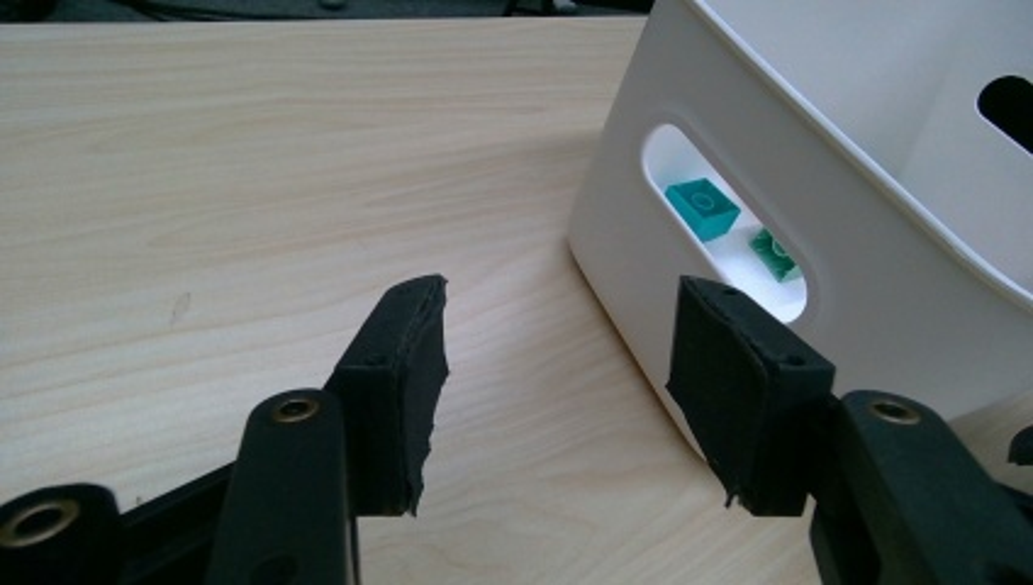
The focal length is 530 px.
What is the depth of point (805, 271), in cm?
15.7
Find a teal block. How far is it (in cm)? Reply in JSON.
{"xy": [707, 213], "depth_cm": 30.1}
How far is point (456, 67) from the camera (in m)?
0.370
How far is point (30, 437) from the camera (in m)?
0.189
